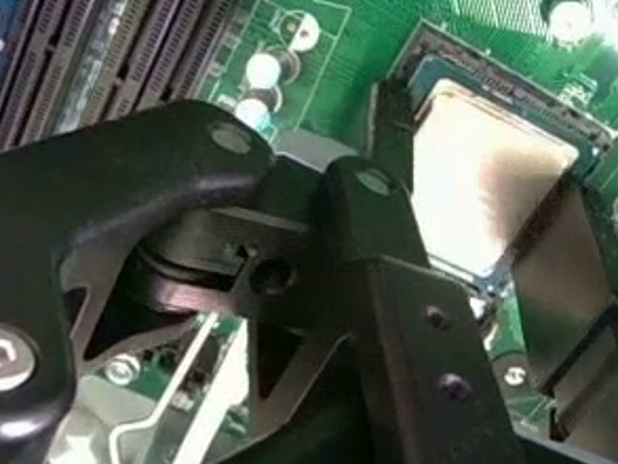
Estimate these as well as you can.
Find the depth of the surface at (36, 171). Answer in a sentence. From the lens, the surface at (36, 171) is about 0.09m away.
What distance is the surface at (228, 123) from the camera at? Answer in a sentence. Measured from the camera, the surface at (228, 123) is 0.11m away.
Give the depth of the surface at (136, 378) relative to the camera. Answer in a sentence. The estimated depth of the surface at (136, 378) from the camera is 0.19m.
